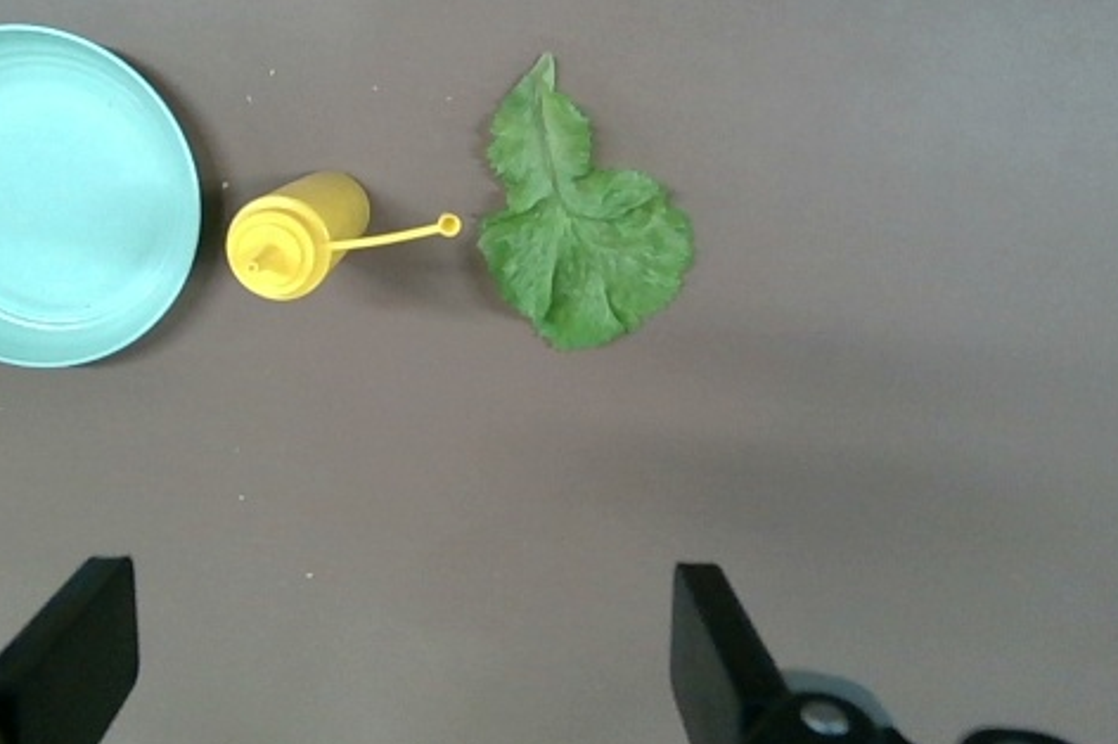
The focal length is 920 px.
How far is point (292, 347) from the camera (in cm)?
56.2
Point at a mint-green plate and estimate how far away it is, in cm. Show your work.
Location: (27, 174)
Edge pixels: (29, 27), (29, 366)
Size in pixels = 366 − 27 = 339 px
Physical size ≈ 19.7 cm
Depth = focal length × physical size ÷ size in pixels = 920 × 19.7 ÷ 339 = 53.5 cm
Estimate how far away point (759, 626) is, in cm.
58.6
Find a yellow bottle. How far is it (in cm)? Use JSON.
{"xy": [290, 235], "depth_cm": 39.5}
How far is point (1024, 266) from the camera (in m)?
0.541
